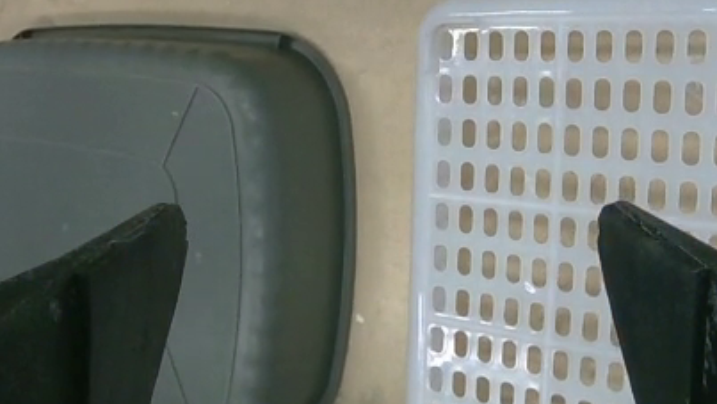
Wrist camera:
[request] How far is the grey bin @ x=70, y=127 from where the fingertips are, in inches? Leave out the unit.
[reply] 13.5
